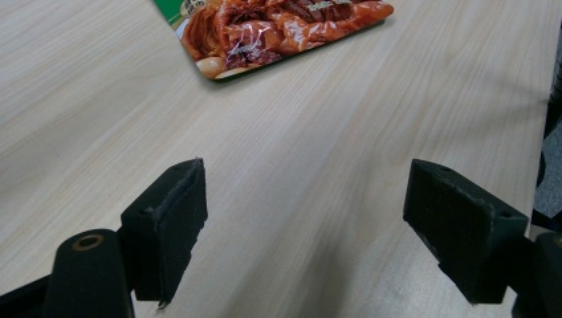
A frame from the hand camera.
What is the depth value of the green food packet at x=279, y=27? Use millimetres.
The depth is 213 millimetres.

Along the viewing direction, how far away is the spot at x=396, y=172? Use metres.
Estimated at 0.159 metres.

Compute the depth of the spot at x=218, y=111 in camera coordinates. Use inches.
Roughly 7.2 inches from the viewpoint.

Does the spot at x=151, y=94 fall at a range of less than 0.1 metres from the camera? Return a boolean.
False

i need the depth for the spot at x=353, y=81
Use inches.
7.7 inches or so.

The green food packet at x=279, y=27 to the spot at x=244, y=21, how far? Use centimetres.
They're about 2.6 centimetres apart.

